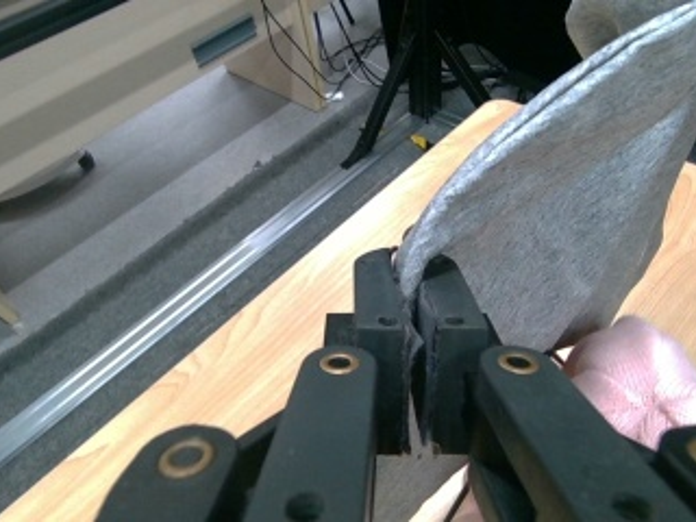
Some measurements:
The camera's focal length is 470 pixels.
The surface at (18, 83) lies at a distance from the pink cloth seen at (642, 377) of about 49.2 inches.
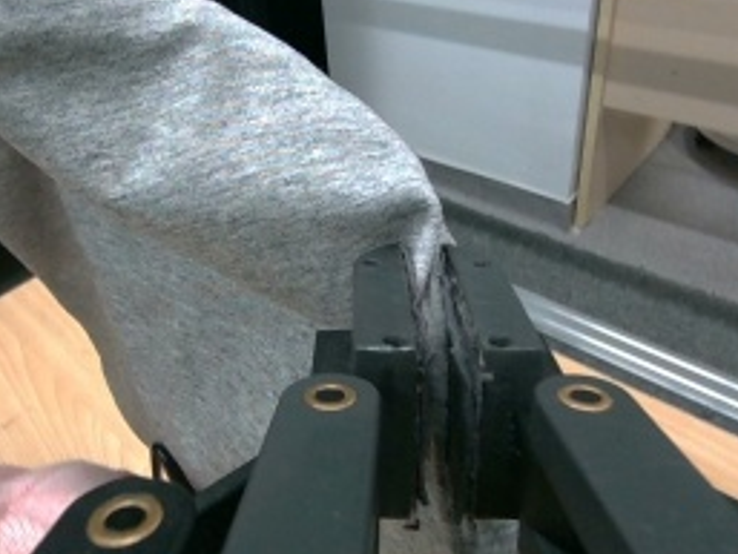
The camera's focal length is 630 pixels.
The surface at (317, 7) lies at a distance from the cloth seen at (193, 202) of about 52.8 inches.
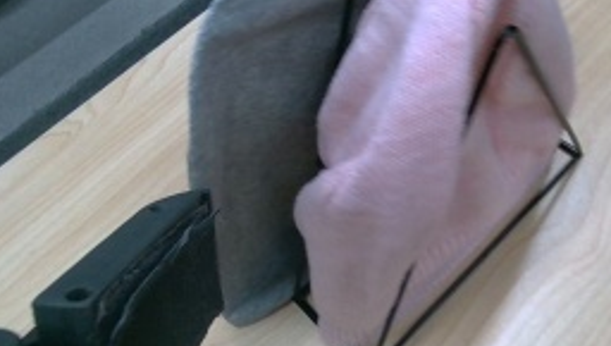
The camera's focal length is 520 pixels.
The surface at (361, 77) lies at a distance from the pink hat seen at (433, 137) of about 1.5 inches.
